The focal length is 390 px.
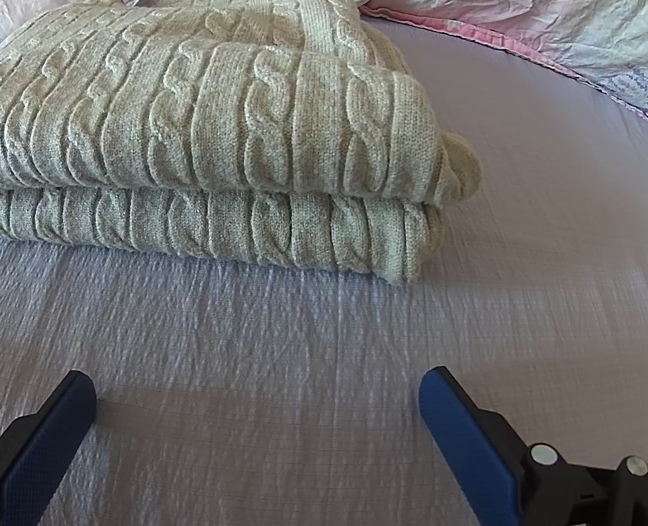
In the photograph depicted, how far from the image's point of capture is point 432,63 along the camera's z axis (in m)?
0.26

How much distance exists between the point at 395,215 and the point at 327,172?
0.03 meters

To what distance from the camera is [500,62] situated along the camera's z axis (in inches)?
11.82

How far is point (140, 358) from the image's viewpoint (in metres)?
0.11

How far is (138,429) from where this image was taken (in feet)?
0.31

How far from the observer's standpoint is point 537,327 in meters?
0.13

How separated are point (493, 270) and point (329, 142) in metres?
0.09

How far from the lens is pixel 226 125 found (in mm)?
96

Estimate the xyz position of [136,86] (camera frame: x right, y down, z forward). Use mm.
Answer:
(-55, -55, 100)

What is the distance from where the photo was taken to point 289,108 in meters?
0.10

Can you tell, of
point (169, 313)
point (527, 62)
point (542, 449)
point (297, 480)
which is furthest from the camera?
point (527, 62)

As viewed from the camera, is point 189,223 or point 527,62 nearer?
point 189,223

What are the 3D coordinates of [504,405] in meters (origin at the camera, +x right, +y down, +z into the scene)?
(0.061, 0.046, 0.113)

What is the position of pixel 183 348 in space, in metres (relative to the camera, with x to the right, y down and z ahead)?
(-0.042, 0.026, 0.111)

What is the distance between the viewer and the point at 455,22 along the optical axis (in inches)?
12.33

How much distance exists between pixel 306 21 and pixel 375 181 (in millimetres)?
92

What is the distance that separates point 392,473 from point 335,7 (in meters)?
0.18

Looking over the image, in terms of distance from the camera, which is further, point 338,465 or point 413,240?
point 413,240

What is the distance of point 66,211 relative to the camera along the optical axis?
117 mm

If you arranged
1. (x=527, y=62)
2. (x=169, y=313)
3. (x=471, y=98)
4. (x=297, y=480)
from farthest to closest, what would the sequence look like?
(x=527, y=62), (x=471, y=98), (x=169, y=313), (x=297, y=480)

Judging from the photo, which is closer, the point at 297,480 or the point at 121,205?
the point at 297,480

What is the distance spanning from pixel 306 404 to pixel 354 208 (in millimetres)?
61

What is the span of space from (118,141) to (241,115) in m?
0.04
